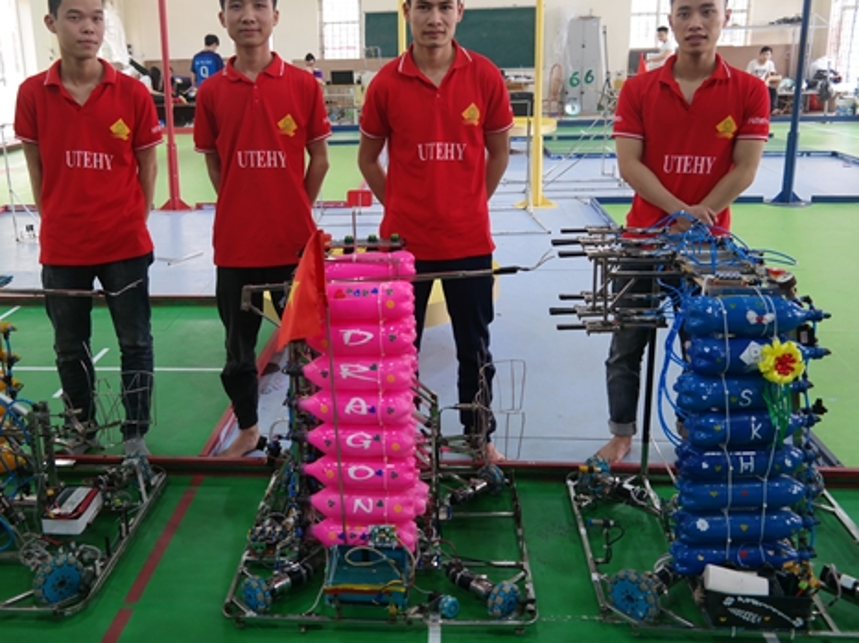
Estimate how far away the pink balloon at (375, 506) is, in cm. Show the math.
Opposite edges: (310, 502), (425, 508)
True size ≈ 31.0 cm
Apparent size = sqrt((425 - 310)^2 + (508 - 502)^2) = 115 px
Focal length ≈ 830 px
Distance from the camera = focal length * true size / apparent size = 830 * 31.0 / 115 = 223.7 cm
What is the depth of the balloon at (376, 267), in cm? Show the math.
Opposite edges: (324, 265), (414, 265)
True size ≈ 22.1 cm
Apparent size = 414 - 324 = 90 px
Distance from the camera = focal length * true size / apparent size = 830 * 22.1 / 90 = 203.8 cm
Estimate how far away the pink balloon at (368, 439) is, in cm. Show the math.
Opposite edges: (307, 441), (416, 442)
True size ≈ 28.5 cm
Apparent size = sqrt((416 - 307)^2 + (442 - 441)^2) = 109 px
Distance from the camera = focal length * true size / apparent size = 830 * 28.5 / 109 = 217.0 cm
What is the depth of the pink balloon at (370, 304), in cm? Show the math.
Opposite edges: (326, 301), (414, 300)
True size ≈ 21.9 cm
Apparent size = sqrt((414 - 326)^2 + (301 - 300)^2) = 88 px
Distance from the camera = focal length * true size / apparent size = 830 * 21.9 / 88 = 206.6 cm
